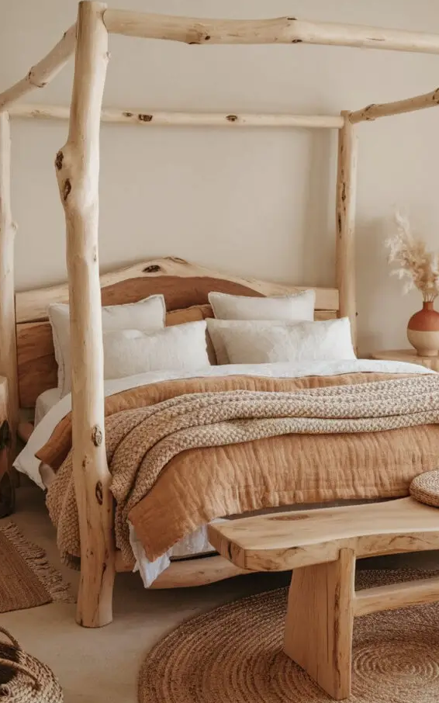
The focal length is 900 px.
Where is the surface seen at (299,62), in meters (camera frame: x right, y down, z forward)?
(0.42, -1.54, 4.80)

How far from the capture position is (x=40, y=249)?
14.3ft

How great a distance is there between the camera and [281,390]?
10.9ft

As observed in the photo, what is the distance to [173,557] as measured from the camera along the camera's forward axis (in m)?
2.87

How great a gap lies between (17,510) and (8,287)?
1.01 m

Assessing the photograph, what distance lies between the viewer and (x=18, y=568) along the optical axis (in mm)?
3297

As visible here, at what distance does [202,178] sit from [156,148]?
0.29m

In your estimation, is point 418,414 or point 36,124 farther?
point 36,124

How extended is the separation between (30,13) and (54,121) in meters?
0.50

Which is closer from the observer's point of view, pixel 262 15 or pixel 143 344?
pixel 143 344

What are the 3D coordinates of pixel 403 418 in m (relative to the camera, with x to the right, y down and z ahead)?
(0.61, 0.22, 2.97)

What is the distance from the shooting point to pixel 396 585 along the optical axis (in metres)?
2.52

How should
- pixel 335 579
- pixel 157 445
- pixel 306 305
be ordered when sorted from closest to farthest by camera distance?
pixel 335 579 < pixel 157 445 < pixel 306 305

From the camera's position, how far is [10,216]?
162 inches

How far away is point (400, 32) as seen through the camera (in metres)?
3.00

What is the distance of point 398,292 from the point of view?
517 cm

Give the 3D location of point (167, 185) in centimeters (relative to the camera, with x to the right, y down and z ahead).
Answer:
(-27, -85, 458)

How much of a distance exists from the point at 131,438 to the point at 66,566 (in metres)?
0.69

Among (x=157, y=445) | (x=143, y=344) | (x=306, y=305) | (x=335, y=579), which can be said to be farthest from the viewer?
(x=306, y=305)

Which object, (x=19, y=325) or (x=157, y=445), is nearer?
(x=157, y=445)

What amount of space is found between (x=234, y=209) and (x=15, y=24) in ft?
4.60

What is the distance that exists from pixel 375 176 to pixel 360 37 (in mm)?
2168

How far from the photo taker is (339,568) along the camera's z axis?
2311 millimetres
